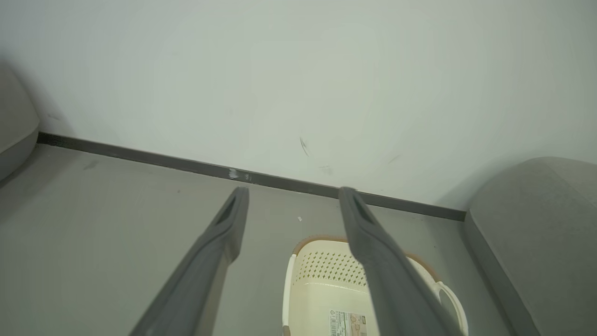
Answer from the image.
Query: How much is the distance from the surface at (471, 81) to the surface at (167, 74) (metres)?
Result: ~0.690 m
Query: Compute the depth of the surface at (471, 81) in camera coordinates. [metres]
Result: ~0.490 m
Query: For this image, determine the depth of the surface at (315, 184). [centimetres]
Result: ~72.7 cm
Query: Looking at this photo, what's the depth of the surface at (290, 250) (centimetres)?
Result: ~58.0 cm
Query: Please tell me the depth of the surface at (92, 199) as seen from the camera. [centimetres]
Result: ~58.7 cm
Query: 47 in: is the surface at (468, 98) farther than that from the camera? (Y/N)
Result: N
